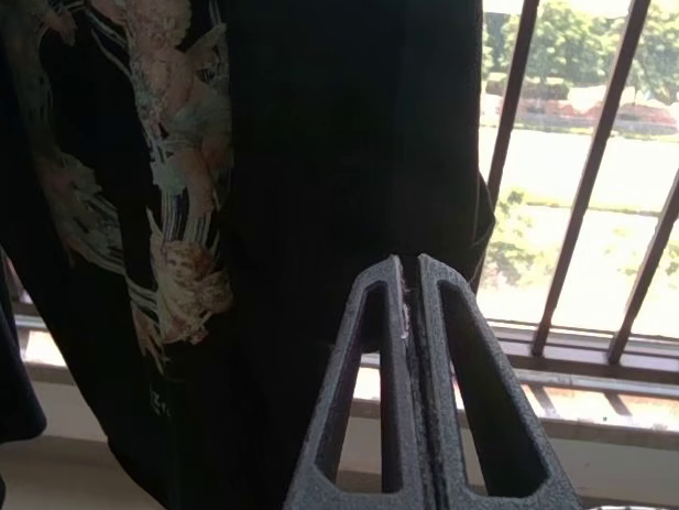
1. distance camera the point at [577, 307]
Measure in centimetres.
Maybe 126.6 centimetres.
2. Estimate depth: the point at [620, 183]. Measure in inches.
Close to 44.0 inches.
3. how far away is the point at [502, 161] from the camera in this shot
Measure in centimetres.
I'd estimate 111.9 centimetres.
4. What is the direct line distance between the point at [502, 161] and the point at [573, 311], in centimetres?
Looks like 33.3 centimetres.
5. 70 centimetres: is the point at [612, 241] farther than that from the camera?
Yes
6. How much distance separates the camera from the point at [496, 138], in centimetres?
Its depth is about 109.7 centimetres.
